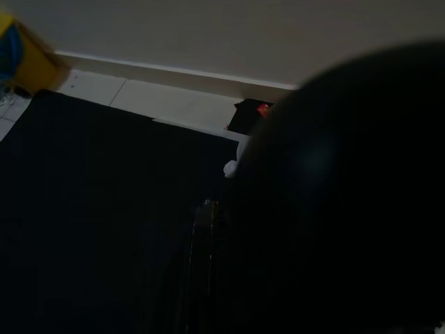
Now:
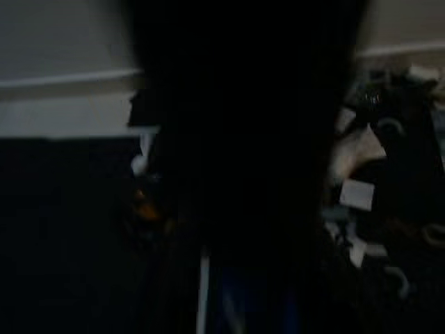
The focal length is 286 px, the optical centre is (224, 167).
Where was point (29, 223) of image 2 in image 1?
[118, 191]
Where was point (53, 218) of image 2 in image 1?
[139, 193]
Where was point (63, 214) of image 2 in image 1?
[149, 193]
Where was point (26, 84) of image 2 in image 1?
[145, 64]
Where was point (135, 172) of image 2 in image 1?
[226, 177]
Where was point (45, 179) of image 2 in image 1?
[140, 155]
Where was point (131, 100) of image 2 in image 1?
[235, 105]
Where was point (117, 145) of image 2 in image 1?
[213, 143]
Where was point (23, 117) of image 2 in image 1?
[132, 91]
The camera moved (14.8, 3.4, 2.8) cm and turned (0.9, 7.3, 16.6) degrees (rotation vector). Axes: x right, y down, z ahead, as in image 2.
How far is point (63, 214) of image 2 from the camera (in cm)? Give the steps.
Match in image 1: (149, 193)
Lens distortion: small
With the camera's turn undone = (149, 193) rotated by (-0.9, -7.3, -16.6) degrees = (121, 225)
Disparity in x = 121 − 63 = 58 px
Pixels from centre = 121 − 224 = -103 px
Depth = (focal length × move right − pixels from centre × move ahead) / disparity = (286 × 14.8 − (-103) × 2.8) / 58 = (4232.8 − (-288.4)) / 58 = 4521.2 / 58 = 78.0 cm
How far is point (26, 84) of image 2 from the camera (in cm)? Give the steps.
Match in image 1: (145, 64)
Lens distortion: small
With the camera's turn undone = (145, 64) rotated by (-0.9, -7.3, -16.6) degrees = (78, 97)
Disparity in x = 78 − 26 = 52 px
Pixels from centre = 78 − 224 = -146 px
Depth = (focal length × move right − pixels from centre × move ahead) / disparity = (286 × 14.8 − (-146) × 2.8) / 52 = (4232.8 − (-408.8)) / 52 = 4641.6 / 52 = 89.3 cm
